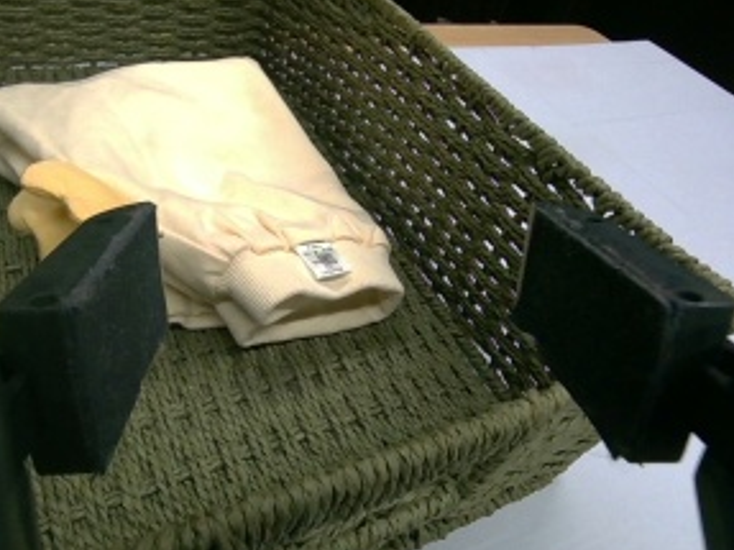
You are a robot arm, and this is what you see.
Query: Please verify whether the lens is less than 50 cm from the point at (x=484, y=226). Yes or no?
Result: Yes
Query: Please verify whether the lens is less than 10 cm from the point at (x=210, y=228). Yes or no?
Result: No
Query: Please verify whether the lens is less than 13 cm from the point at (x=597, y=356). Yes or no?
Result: Yes
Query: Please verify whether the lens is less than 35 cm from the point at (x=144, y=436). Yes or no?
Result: Yes
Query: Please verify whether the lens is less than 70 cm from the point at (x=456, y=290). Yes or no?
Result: Yes
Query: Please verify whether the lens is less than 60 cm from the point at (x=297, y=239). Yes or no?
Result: Yes
